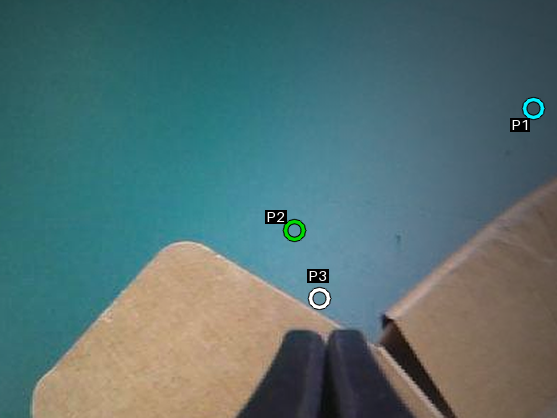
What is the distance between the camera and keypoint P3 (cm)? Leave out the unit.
40.3
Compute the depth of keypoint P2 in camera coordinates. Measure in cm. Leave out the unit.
41.9
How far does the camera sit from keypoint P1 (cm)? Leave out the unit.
42.8
